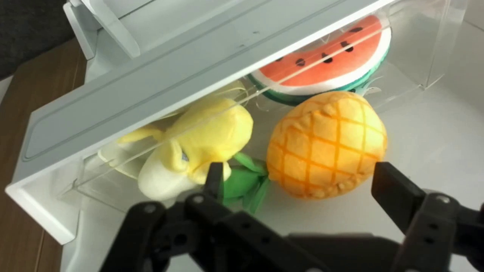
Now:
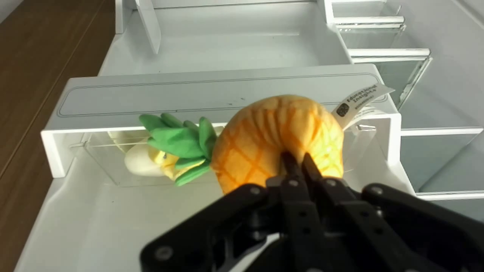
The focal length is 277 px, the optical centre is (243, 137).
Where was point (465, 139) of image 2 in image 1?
out of view
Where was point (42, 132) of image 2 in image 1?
[7, 189]
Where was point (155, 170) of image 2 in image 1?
[183, 182]
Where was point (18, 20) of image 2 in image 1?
[10, 105]
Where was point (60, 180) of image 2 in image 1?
[71, 244]
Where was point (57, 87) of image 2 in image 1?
hidden
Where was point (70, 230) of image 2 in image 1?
out of view
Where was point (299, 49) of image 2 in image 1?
out of view
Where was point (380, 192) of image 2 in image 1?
on the gripper
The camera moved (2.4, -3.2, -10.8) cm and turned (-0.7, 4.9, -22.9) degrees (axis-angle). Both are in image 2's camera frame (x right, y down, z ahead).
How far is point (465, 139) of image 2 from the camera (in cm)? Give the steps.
Same point in image 1: out of view, so can't triangulate
Depth by eye ≈ 89.2 cm
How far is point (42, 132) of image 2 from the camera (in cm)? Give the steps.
Same point in image 1: (7, 189)
Lens distortion: small
Without the rotation = (7, 189) rotated by (0.7, -4.9, 22.9) degrees = (-38, 81)
Disparity in x = -38 − 42 = -80 px
Pixels from centre = -38 − 243 = -281 px
Depth = (focal length × move right − pixels from centre × move ahead) ÷ disparity = (277 × 2.4 − (-281) × (-10.8)) ÷ (-80) = (664.8 − 3034.8) ÷ (-80) = -2370 ÷ (-80) = 29.6 cm
